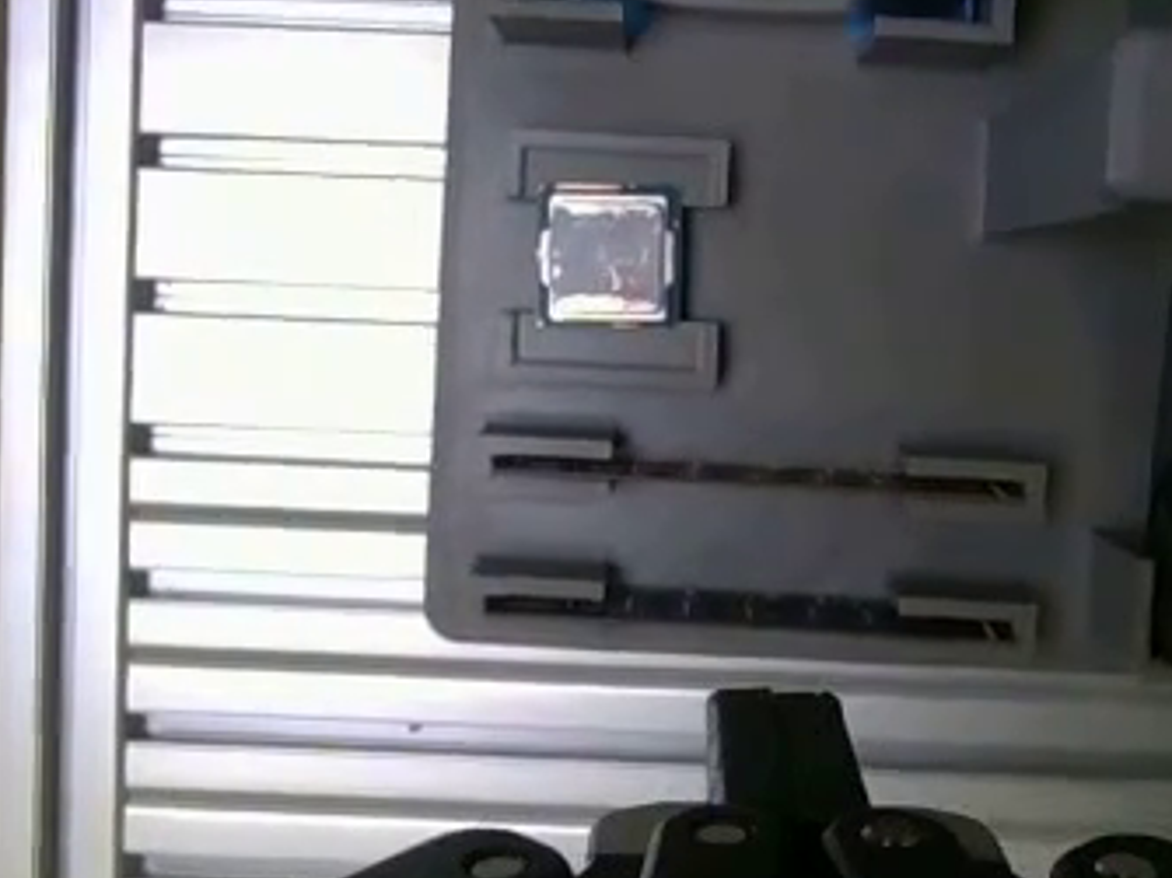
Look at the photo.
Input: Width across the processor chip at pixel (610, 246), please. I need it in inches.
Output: Approx. 1.4 inches.
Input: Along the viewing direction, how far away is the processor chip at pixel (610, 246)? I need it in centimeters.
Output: Approx. 35.5 centimeters.
